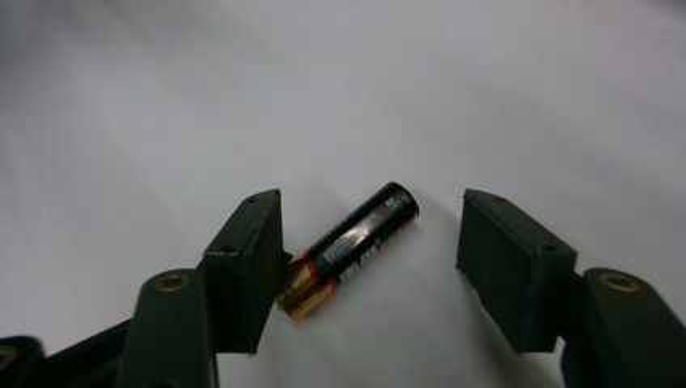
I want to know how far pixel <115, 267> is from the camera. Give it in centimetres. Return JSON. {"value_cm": 11.7}
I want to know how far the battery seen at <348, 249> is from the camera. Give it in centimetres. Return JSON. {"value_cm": 10.1}
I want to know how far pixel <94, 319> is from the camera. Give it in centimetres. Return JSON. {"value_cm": 10.9}
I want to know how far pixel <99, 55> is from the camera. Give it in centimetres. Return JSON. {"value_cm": 16.8}
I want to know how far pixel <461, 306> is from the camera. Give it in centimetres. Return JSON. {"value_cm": 9.9}
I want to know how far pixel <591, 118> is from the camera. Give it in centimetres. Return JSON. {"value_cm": 12.2}
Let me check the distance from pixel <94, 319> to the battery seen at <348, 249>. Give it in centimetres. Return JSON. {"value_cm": 8.3}
